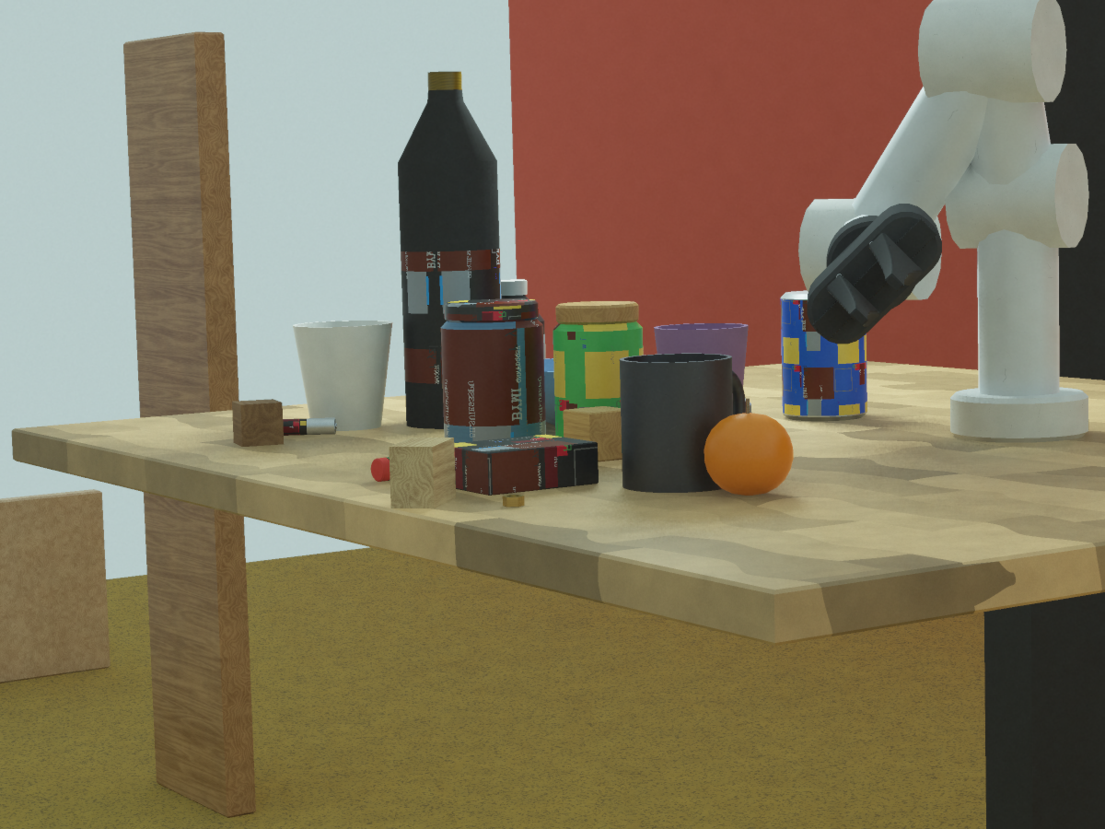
The distance from the point at column 161, row 194 to the box at column 525, row 464 is 2.5 meters.
Along the camera's viewing axis, the point at column 901, row 317 is 6.0 meters out.
In camera coordinates, the box at column 525, row 464 has a depth of 1.7 meters.
The distance from the camera to the block at column 258, row 423 exceeds that to the nut at column 513, row 500 by 0.4 meters.
How much farther the point at column 673, row 317 is than the point at column 544, row 424 from the camera: 4.8 meters.
Measured from the camera, the farther of the battery at column 309, row 426 and the point at column 776, row 310 is the point at column 776, row 310.
